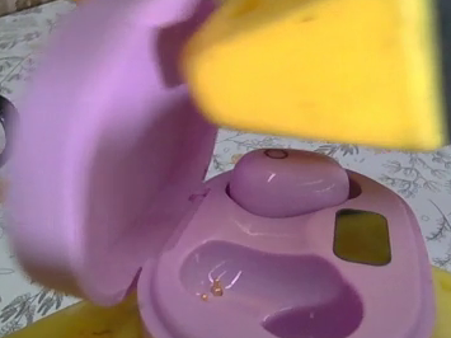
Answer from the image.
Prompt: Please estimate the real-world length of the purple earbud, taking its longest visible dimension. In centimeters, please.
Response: 2.0

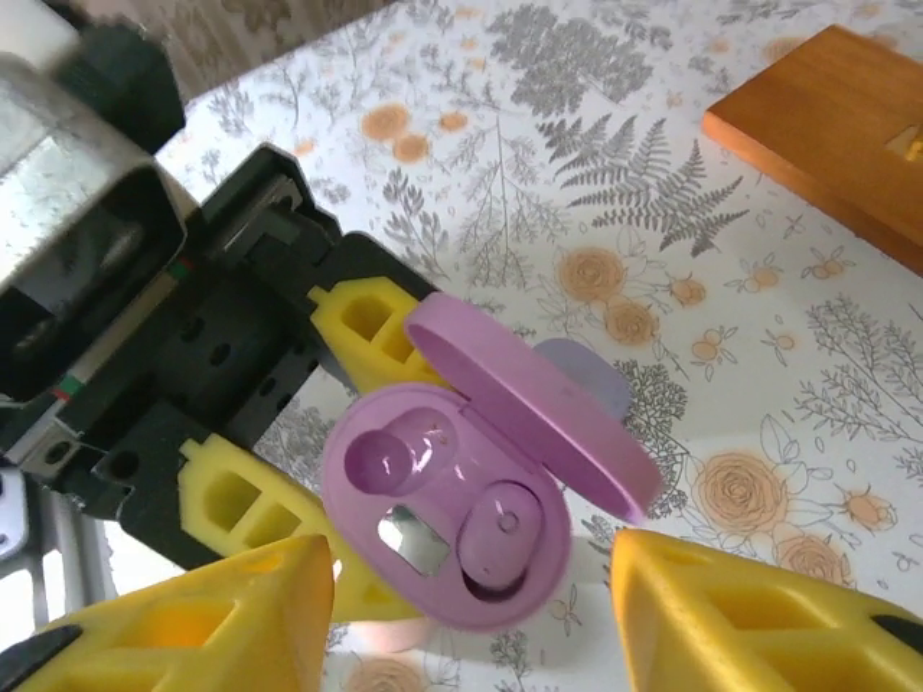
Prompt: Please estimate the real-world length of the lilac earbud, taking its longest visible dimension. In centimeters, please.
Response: 2.2

